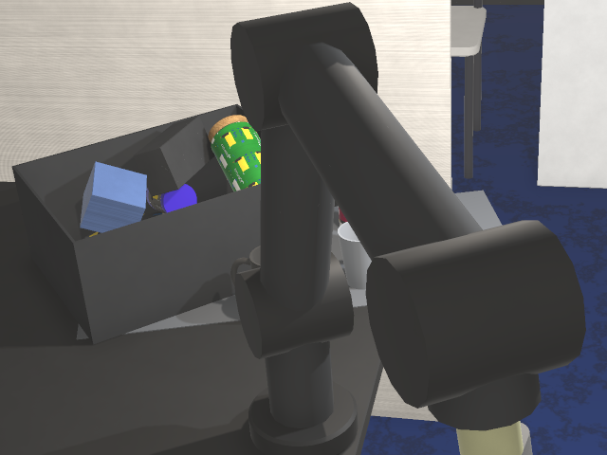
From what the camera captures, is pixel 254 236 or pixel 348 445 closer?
pixel 348 445

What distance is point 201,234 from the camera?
1619 mm

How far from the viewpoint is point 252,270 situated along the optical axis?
1296mm

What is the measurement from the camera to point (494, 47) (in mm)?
4718

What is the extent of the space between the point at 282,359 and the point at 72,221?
0.66m

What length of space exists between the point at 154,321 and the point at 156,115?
0.82m

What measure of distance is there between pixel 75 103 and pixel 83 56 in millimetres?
116

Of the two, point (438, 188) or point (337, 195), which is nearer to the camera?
point (438, 188)

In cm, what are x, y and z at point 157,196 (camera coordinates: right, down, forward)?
(-23.3, -4.9, 177.1)

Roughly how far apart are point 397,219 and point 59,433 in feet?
2.61

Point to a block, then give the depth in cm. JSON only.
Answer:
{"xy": [174, 155], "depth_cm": 171.6}

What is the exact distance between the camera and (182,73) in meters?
2.30

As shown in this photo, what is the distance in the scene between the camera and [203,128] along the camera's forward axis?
1.81 meters

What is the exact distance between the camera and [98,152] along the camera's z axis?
1813mm

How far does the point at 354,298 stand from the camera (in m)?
1.66

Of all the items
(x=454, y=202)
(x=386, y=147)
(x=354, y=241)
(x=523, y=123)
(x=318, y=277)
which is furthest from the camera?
(x=523, y=123)

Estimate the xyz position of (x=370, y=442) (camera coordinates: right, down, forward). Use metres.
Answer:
(0.155, 0.497, 2.558)

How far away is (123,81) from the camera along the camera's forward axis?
7.675ft
